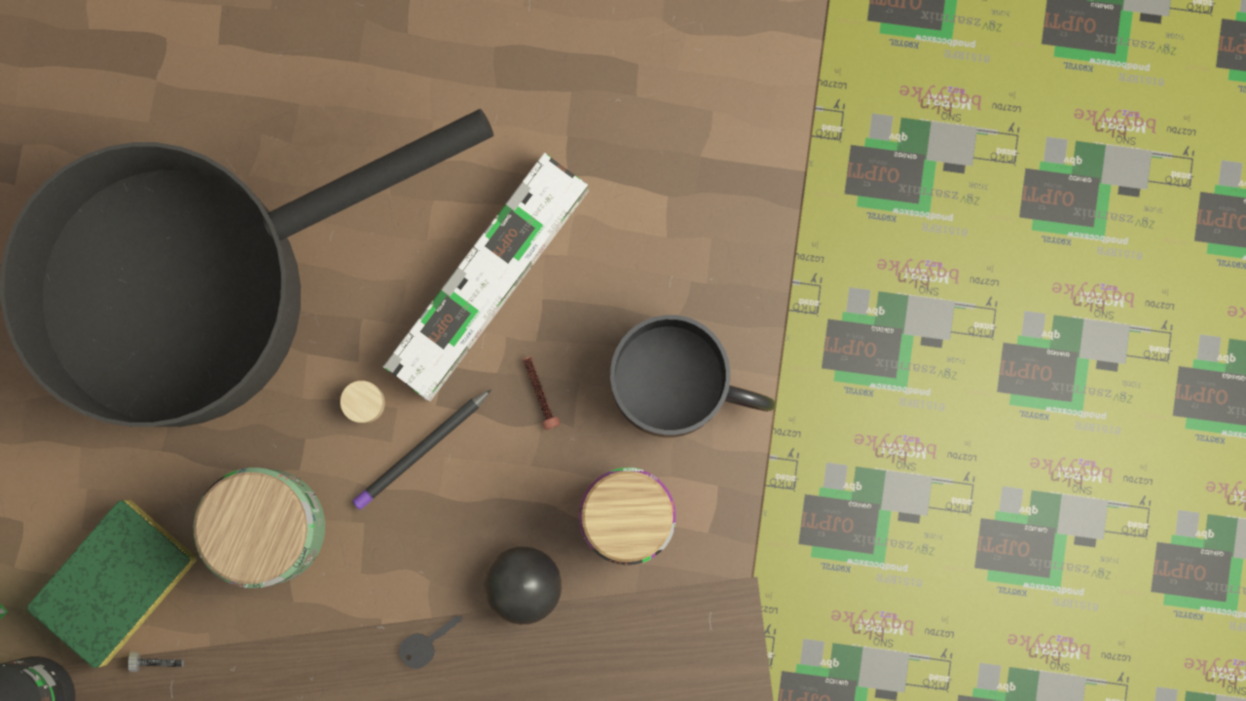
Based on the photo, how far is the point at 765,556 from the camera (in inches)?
115.56

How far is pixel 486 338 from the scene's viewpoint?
2009 millimetres

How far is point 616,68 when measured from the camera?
2020 mm

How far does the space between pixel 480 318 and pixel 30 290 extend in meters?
0.327

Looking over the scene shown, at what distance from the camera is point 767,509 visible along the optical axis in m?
2.938

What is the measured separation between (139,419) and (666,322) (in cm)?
39.6

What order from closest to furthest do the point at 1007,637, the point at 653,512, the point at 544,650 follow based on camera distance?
the point at 653,512
the point at 544,650
the point at 1007,637

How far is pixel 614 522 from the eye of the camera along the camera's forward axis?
6.130 feet

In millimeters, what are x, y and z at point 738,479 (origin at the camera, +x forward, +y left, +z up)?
(2003, -85, -95)

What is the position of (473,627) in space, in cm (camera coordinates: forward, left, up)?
(199.6, 11.0, -20.4)

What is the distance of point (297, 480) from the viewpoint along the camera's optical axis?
1967 mm

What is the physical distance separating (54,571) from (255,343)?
0.735 feet

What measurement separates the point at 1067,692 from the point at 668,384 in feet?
3.548

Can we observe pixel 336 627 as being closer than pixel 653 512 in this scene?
No

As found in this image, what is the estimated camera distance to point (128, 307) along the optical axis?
2007mm

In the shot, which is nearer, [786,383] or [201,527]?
[201,527]

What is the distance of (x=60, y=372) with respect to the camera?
1980mm
